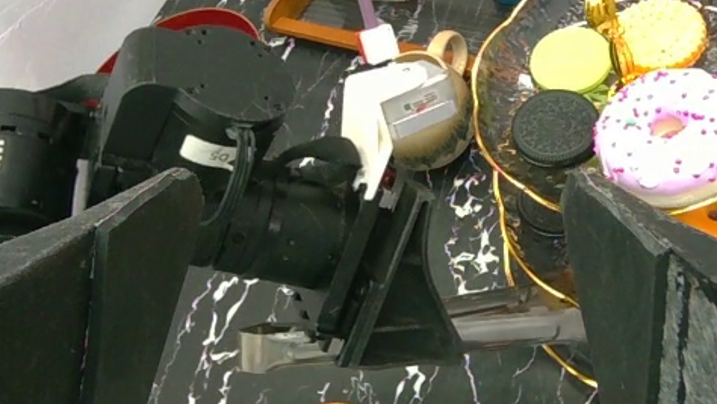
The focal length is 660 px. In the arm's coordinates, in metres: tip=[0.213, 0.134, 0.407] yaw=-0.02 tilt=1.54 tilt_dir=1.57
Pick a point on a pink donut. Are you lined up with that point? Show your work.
Pink donut: at (675, 133)
Going straight down, the gripper lands: below the image
Gap right in the image ≈ 0.075 m
Gap up in the image ≈ 0.086 m
Image right, in the arm's axes = (cos(yaw), sin(yaw)) = (cos(-0.02), sin(-0.02)) = (1.000, -0.020)
Image up, in the arm's axes = (-sin(yaw), cos(yaw)) = (0.020, 1.000)
Move = gap right * image right + gap up * image up = 0.075 * (1.000, -0.020) + 0.086 * (0.020, 1.000) = (0.077, 0.084) m
Goal = tip + move = (0.213, 0.134) + (0.077, 0.084) = (0.290, 0.218) m
Length of the move = sqrt(0.077^2 + 0.084^2) = 0.114 m
Lined up (within 0.02 m)? 0.114 >= 0.02, so no
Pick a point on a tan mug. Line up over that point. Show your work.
Tan mug: at (425, 149)
Going straight down, the gripper lands: below the image
Gap right in the image ≈ -0.110 m
Gap up in the image ≈ 0.250 m
Image right, in the arm's axes = (cos(yaw), sin(yaw)) = (cos(-0.02), sin(-0.02)) = (1.000, -0.020)
Image up, in the arm's axes = (-sin(yaw), cos(yaw)) = (0.020, 1.000)
Move = gap right * image right + gap up * image up = -0.110 * (1.000, -0.020) + 0.250 * (0.020, 1.000) = (-0.105, 0.252) m
Goal = tip + move = (0.213, 0.134) + (-0.105, 0.252) = (0.108, 0.386) m
Length of the move = sqrt((-0.105)^2 + 0.252^2) = 0.273 m
Lined up before the move (within 0.02 m)? 0.273 >= 0.02, so no
